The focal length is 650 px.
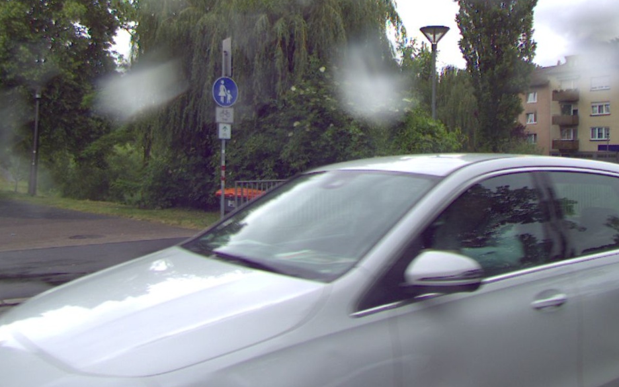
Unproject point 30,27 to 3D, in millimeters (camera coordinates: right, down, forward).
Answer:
(-12397, -7059, 27672)

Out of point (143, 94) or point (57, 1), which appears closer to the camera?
point (143, 94)

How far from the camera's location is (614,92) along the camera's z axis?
76660 mm

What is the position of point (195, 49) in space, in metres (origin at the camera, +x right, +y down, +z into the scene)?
(-3.08, -3.72, 17.14)

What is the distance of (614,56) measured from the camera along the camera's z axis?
76399 mm

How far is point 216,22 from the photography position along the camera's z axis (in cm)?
1626

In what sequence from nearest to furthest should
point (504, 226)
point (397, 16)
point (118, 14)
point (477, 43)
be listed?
point (504, 226) < point (397, 16) < point (118, 14) < point (477, 43)

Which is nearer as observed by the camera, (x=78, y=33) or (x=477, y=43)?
(x=78, y=33)

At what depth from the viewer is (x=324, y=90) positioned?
15472 millimetres

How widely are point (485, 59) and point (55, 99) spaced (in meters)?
52.9

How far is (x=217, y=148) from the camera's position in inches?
654

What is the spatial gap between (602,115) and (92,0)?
6626 cm

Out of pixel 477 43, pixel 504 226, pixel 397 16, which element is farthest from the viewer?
pixel 477 43

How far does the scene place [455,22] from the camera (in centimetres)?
7284

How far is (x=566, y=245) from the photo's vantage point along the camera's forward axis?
11.0 feet

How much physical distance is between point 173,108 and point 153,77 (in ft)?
3.47

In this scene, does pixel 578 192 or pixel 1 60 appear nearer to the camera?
pixel 578 192

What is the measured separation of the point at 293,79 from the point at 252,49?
1.74 meters

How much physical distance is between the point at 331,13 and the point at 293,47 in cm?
125

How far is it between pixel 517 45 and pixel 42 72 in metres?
55.3

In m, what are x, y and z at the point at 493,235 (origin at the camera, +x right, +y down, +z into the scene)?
(0.85, 0.18, 3.14)

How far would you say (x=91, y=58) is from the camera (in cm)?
2953

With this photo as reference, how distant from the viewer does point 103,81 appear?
101ft
